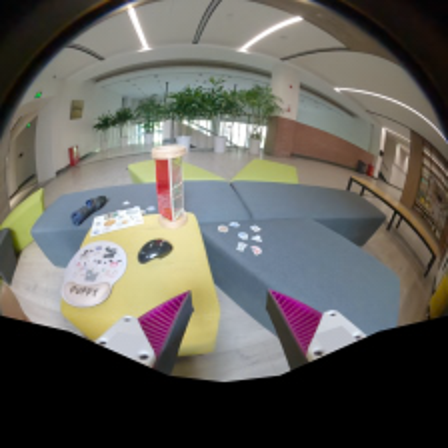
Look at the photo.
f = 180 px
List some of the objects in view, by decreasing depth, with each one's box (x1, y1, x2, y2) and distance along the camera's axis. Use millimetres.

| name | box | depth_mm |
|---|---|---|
| green potted plant | [136, 94, 166, 146] | 4648 |
| green potted plant | [112, 108, 134, 146] | 4494 |
| green potted plant | [240, 86, 282, 154] | 3586 |
| yellow-green ottoman | [232, 160, 298, 184] | 1444 |
| yellow-green ottoman | [128, 160, 224, 184] | 1203 |
| blue-gray ottoman | [232, 182, 386, 246] | 919 |
| small sticker | [236, 242, 248, 252] | 578 |
| blue-gray ottoman | [200, 220, 400, 334] | 532 |
| black computer mouse | [138, 238, 172, 264] | 440 |
| red display stand | [152, 146, 186, 228] | 437 |
| white puppy mouse pad | [62, 240, 126, 308] | 339 |

